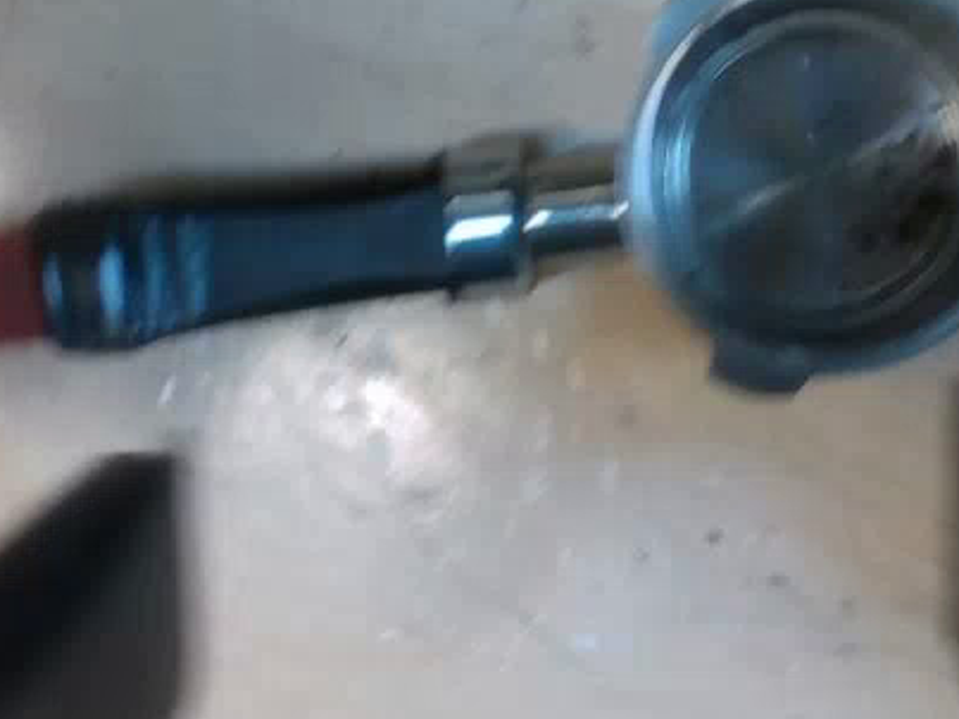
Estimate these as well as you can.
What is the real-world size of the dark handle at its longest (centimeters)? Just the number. 7
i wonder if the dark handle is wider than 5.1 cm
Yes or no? no
